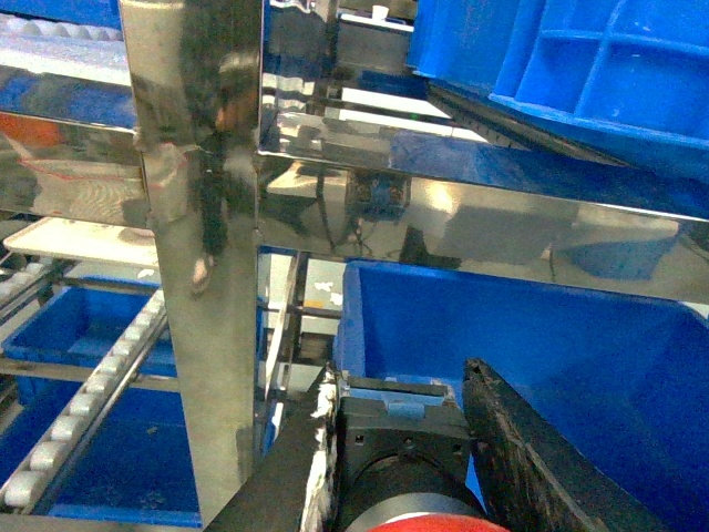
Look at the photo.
**Say whether the surface at <166, 231> is located less than 0.4 m from the camera that shot this.**
yes

**i need the depth for the surface at <63, 439>
Use m. Answer in a sentence.**
The z-distance from the camera to the surface at <63, 439> is 0.488 m.

**Looking at this photo, what's the depth of the surface at <196, 412>, in m? Answer in a sentence.**
The estimated depth of the surface at <196, 412> from the camera is 0.221 m.

**Find the distance between the surface at <95, 142> and the camera. Use m. Answer in a sentence.**
The distance from the camera to the surface at <95, 142> is 0.140 m.

**In three-dimensional space, how far apart are the surface at <95, 142> and the surface at <196, 412>, in m? Answer in a sentence.**
distance from the surface at <95, 142> to the surface at <196, 412> is roughly 0.136 m

**What distance separates the surface at <358, 435> from the surface at <166, 231>, in m? Answer in a sentence.**
Between the surface at <358, 435> and the surface at <166, 231>, the distance is 0.113 m.

**Given 0.43 m, is the surface at <235, 442> nearer the camera than that?**
yes

